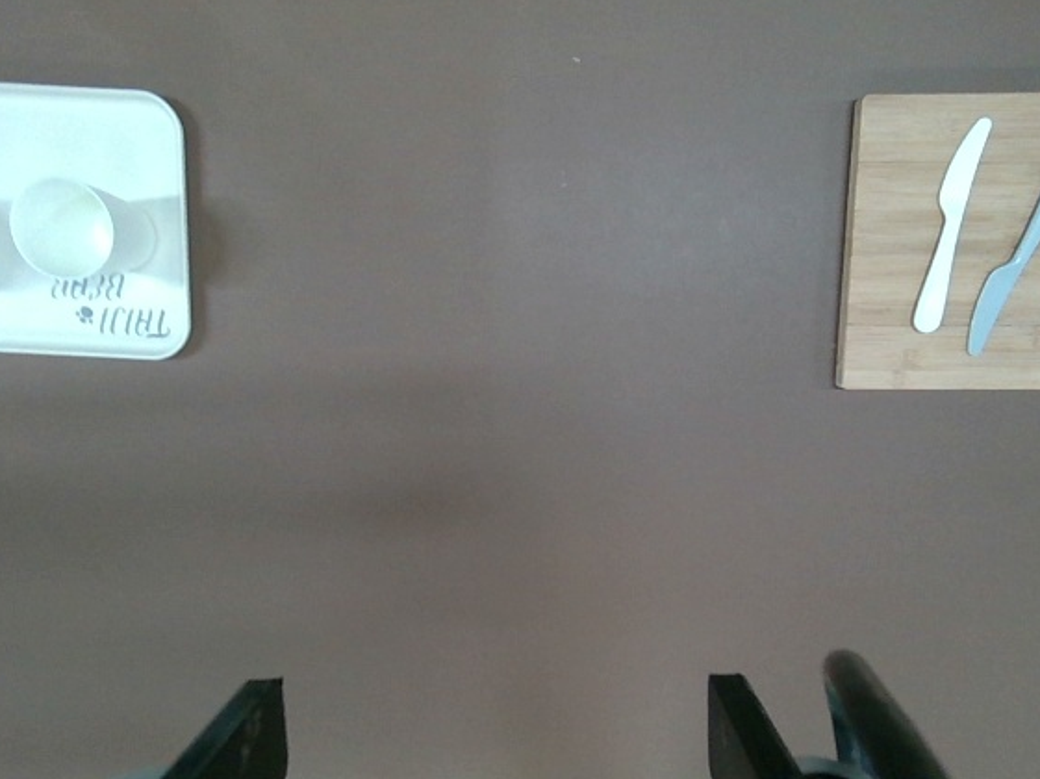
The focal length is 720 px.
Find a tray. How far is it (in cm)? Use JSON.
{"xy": [13, 134], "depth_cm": 59.6}
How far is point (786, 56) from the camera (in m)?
0.581
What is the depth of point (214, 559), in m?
0.667
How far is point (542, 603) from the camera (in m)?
0.671
